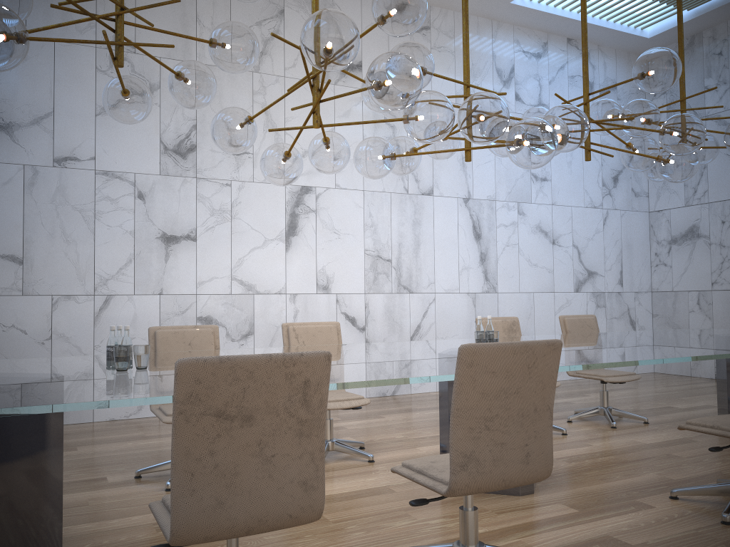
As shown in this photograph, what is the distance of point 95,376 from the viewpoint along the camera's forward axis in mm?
2795

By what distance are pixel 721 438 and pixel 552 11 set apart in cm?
592

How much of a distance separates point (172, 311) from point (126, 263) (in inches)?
26.4

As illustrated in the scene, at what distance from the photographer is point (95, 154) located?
634 cm

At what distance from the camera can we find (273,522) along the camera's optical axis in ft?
6.57

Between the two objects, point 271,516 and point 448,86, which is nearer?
point 271,516

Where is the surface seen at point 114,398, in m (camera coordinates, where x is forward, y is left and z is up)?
(2.13, 0.84, -0.42)

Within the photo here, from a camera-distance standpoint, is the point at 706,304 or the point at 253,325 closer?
the point at 253,325

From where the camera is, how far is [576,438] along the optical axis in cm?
523

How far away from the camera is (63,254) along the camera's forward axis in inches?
242

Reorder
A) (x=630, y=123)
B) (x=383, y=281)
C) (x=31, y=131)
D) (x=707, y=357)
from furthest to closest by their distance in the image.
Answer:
(x=383, y=281), (x=31, y=131), (x=630, y=123), (x=707, y=357)

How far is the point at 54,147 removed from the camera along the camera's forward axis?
616cm

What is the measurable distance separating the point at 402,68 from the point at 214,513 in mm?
2108

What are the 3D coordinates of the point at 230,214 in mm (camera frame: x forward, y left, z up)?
(6918, 1470, 651)

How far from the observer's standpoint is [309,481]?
6.77ft

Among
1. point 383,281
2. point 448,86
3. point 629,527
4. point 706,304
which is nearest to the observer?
point 629,527

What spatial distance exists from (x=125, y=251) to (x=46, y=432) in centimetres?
383

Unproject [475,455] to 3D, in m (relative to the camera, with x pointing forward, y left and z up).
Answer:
(2.36, -0.41, -0.68)

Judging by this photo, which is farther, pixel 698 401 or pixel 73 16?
pixel 698 401

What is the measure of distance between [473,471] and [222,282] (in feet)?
16.2

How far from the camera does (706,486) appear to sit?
3541 millimetres

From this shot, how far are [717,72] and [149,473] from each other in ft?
29.4

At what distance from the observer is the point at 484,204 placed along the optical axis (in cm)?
847
